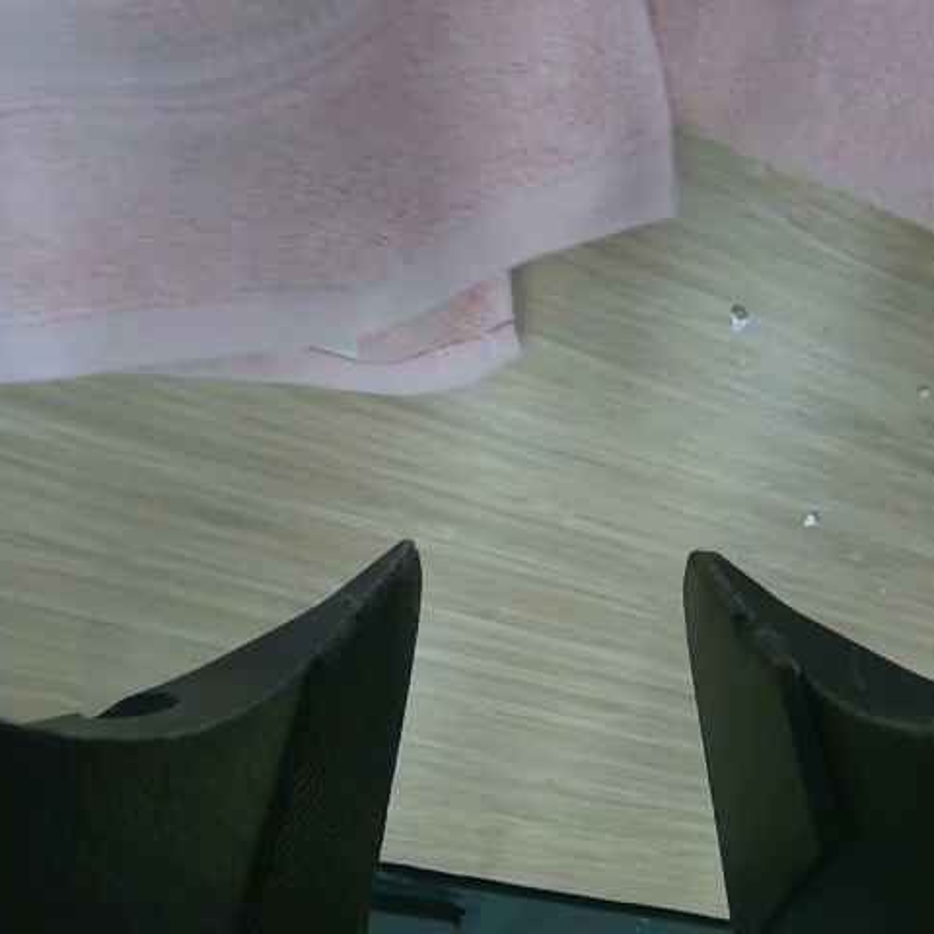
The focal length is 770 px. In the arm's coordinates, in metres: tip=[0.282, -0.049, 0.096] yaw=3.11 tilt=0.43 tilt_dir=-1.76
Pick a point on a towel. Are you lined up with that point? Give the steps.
Towel: pixel (230, 189)
Going straight down, the gripper lands at: (540, 403)
Offset right in the picture ≈ -0.079 m
Offset up in the picture ≈ 0.061 m
Picture right, in the arm's axes = (cos(yaw), sin(yaw)) = (cos(3.11), sin(3.11)) = (-1.000, 0.032)
Picture up, in the arm's axes = (-sin(yaw), cos(yaw)) = (-0.032, -1.000)
Move = offset right × picture right + offset up × picture up = -0.079 × (-1.000, 0.032) + 0.061 × (-0.032, -1.000) = (0.077, -0.064) m
New position = tip + move = (0.282, -0.049) + (0.077, -0.064) = (0.359, -0.113) m
Length of the move = √(0.077² + (-0.064)²) = 0.100 m
Lined up (within 0.02 m)? 0.100 ≥ 0.02, so no
